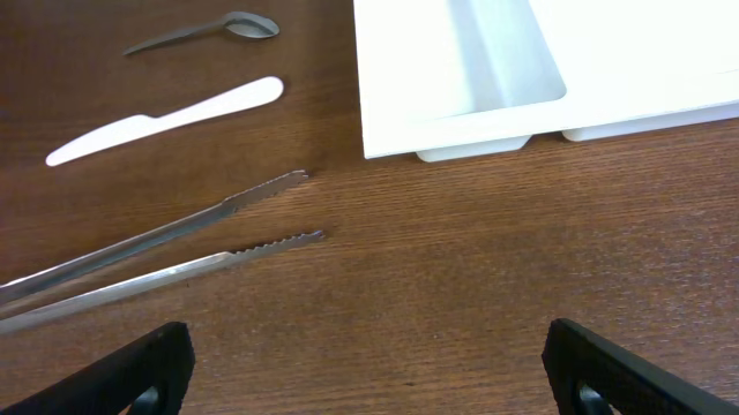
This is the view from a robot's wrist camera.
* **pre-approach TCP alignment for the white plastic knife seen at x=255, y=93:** 7.9cm to the left and 3.0cm up.
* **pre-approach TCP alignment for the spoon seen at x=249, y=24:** 9.4cm to the left and 7.3cm up.
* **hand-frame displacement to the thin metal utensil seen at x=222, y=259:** 8.0cm to the left, 4.2cm down and 9.9cm forward.
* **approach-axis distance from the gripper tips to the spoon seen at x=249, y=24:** 25.1cm.
